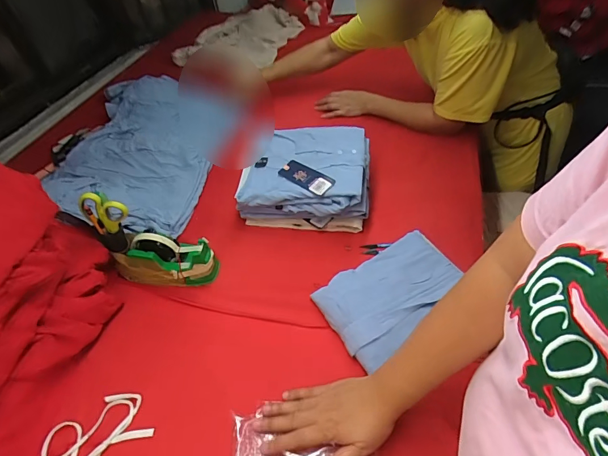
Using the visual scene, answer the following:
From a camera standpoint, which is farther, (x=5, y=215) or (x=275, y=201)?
(x=275, y=201)

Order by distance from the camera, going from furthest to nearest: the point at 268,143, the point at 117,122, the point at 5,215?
the point at 117,122, the point at 268,143, the point at 5,215

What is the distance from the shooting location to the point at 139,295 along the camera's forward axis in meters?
0.714

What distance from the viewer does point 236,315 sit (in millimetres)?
672

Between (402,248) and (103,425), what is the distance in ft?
1.808

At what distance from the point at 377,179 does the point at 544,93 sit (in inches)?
19.67

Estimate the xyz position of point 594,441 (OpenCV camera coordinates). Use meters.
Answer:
(0.169, 0.124, 0.222)

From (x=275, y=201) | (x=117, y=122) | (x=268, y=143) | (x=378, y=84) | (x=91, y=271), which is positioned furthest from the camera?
(x=378, y=84)

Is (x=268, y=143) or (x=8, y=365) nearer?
(x=8, y=365)

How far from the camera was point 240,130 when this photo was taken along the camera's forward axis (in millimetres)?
1103

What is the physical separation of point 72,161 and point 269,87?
54.8 cm

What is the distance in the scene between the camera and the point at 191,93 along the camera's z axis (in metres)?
1.119

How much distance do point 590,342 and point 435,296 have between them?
421 mm

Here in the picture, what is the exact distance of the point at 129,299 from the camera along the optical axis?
0.704 metres

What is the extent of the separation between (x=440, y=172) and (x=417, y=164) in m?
0.061

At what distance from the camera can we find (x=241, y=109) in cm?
111.5

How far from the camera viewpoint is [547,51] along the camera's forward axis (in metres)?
0.946

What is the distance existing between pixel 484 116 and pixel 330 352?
666mm

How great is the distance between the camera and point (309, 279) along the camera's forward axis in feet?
2.353

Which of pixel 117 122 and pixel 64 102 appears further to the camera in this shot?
pixel 64 102

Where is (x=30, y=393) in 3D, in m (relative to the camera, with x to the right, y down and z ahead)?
(-0.384, 0.233, 0.550)

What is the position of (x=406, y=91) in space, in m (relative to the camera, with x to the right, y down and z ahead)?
(0.323, -0.429, 1.203)

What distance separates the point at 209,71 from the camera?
42.63 inches
